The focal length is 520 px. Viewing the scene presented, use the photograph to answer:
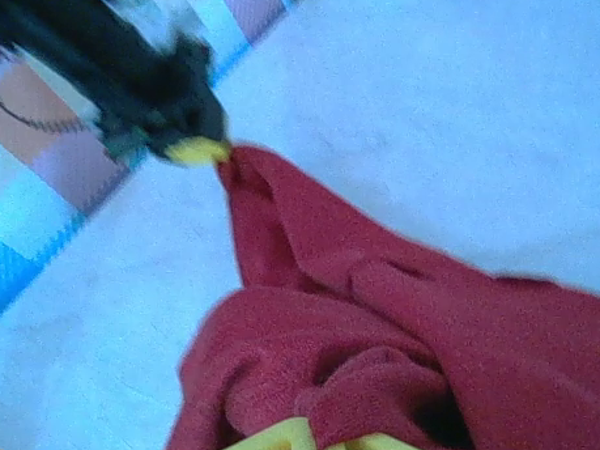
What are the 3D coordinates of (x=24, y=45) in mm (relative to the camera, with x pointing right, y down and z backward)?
(-162, -106, -310)

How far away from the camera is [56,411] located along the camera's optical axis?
1.456 feet

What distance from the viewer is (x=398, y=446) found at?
0.249 ft

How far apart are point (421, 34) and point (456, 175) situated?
0.719 ft

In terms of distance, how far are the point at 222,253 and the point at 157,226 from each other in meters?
0.113

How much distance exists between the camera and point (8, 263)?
0.640 m

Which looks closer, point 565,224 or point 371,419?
point 371,419

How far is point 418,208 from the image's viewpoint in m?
0.402

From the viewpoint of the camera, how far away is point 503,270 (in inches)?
13.22

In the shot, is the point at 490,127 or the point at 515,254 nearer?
the point at 515,254

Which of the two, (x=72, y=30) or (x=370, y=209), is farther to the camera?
(x=370, y=209)

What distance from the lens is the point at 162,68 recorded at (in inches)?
14.73

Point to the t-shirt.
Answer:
[421,330]

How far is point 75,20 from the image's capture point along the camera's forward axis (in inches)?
12.32

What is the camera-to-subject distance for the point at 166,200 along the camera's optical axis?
57.4cm

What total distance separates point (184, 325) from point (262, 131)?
24.0 centimetres

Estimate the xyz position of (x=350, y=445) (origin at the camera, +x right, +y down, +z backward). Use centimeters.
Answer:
(0.8, 3.5, -7.9)

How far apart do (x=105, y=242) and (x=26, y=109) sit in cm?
18.5
